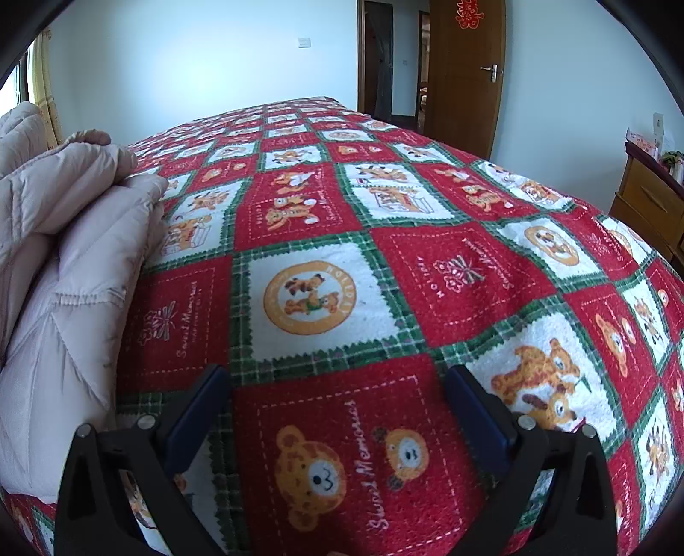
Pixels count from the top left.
Report the depth value at pixel 431,157. -> It's 32 centimeters away.
how far pixel 431,157 from pixel 212,498 -> It's about 42 centimeters.
Compare the depth of pixel 466,353 and pixel 251,448; which is closer to the camera? -> Pixel 251,448.
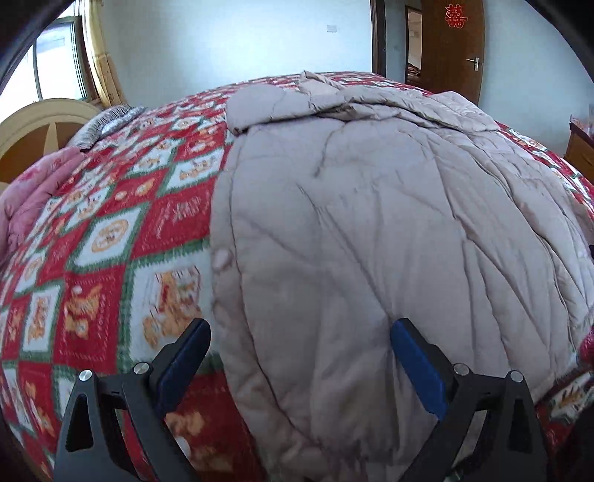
Report the depth value at pixel 254,104. -> It's 26 centimeters away.
how far pixel 302,424 from pixel 398,221 -> It's about 11 centimeters.
Compare the depth of pixel 427,384 and pixel 285,122; which is closer to the camera? -> Pixel 427,384.
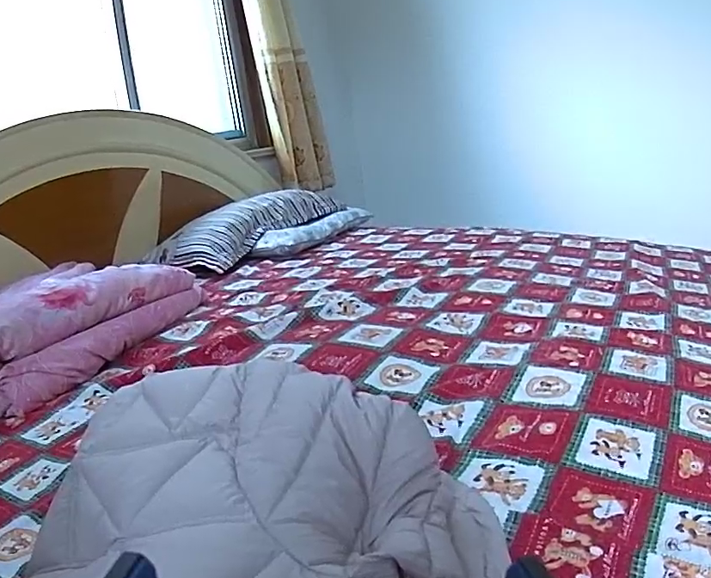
Report the depth value at pixel 659,122. -> It's 189 centimeters away.
how far pixel 236,320 from pixel 146,513 -> It's about 69 centimeters.
Compare the depth of pixel 675,461 and pixel 236,320; which is closer to the camera? -> Pixel 675,461.
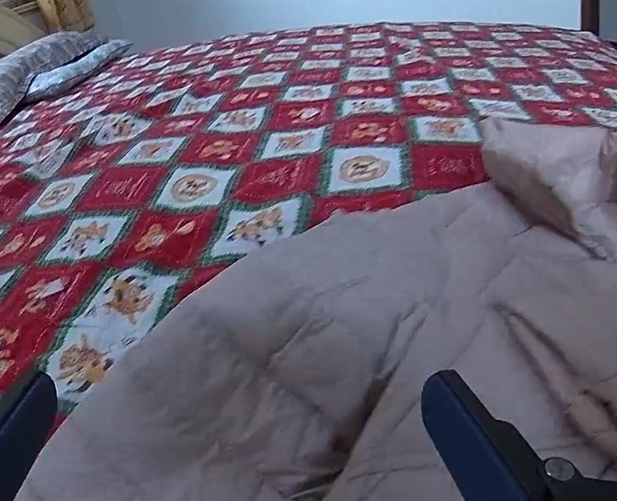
Report the depth value at pixel 145,290. -> It's 35 centimeters away.
how far pixel 438,431 from pixel 245,320 -> It's about 15 centimeters.
Compare the depth of pixel 502,300 and pixel 575,15; which is closer to the camera? -> Pixel 502,300.
